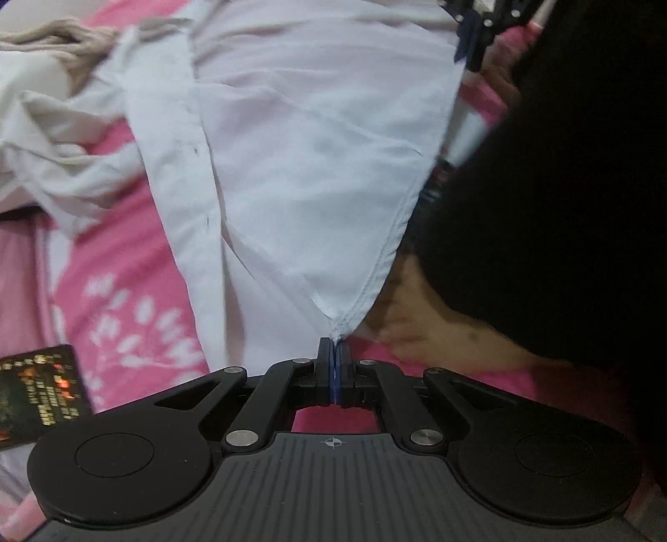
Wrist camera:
Query: Measure the straight-line distance from the surface at (x=371, y=81) to the surface at (x=405, y=160). (Unit: cm)
Result: The vector from the surface at (x=371, y=81) to the surface at (x=405, y=160) has a length of 8.8 centimetres.
Query: How far is the surface at (x=265, y=422) from me, looking through this camera, in cm?
Result: The surface at (x=265, y=422) sits 6.3 centimetres from the camera.
Query: distance camera the surface at (x=272, y=356)
(Unit: cm)
Result: The surface at (x=272, y=356) is at a depth of 16.4 centimetres.
Query: Find the distance between the surface at (x=256, y=41) and the surface at (x=379, y=125). (Unit: cm)
Result: The direct distance between the surface at (x=256, y=41) and the surface at (x=379, y=125) works out to 17.8 centimetres.
